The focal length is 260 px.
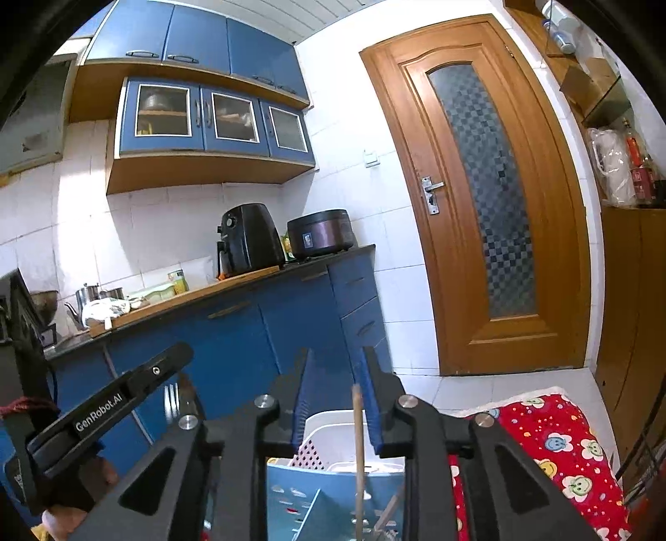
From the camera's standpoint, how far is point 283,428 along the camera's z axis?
0.071 meters

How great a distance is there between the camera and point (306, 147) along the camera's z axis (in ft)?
4.358

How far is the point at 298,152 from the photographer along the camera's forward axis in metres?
1.268

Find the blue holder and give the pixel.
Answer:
(308, 499)

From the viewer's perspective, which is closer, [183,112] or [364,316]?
[183,112]

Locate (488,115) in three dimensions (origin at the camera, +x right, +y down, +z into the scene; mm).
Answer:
(713, -806, 814)

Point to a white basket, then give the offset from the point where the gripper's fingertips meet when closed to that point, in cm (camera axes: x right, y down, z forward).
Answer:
(333, 433), offset (-0.2, 13.9, 14.5)

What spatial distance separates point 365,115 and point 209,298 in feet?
3.959

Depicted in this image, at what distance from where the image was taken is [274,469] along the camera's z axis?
144mm

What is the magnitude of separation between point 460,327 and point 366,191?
860 millimetres

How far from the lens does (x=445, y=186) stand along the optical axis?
1033 mm

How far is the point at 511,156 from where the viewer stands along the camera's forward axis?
825 mm

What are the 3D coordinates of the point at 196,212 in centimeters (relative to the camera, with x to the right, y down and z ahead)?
(-67.4, -37.5, 107.9)

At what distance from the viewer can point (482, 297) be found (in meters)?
1.077

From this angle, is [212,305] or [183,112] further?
[183,112]

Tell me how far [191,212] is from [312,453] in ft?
3.886

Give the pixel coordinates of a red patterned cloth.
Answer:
(553, 441)

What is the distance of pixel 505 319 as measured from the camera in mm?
1032

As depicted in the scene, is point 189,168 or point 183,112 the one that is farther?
point 189,168

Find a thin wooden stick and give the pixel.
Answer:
(359,450)

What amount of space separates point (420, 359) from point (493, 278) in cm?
62.1
